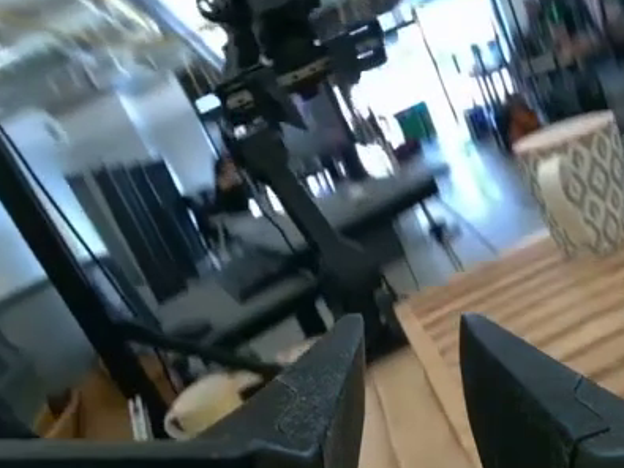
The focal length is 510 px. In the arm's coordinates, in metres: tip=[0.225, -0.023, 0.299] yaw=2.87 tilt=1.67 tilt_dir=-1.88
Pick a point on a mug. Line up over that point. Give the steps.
Mug: pixel (571, 155)
Where the gripper would land: below the picture
Offset right in the picture ≈ 0.143 m
Offset up in the picture ≈ 0.307 m
Picture right, in the arm's axes = (cos(yaw), sin(yaw)) = (cos(2.87), sin(2.87)) = (-0.963, 0.268)
Picture up, in the arm's axes = (-sin(yaw), cos(yaw)) = (-0.268, -0.963)
Move = offset right × picture right + offset up × picture up = 0.143 × (-0.963, 0.268) + 0.307 × (-0.268, -0.963) = (-0.220, -0.257) m
New position = tip + move = (0.225, -0.023) + (-0.220, -0.257) = (0.005, -0.280) m
Distance to move = √((-0.220)² + (-0.257)²) = 0.338 m
Lined up before moving (within 0.02 m)? 0.338 ≥ 0.02, so no
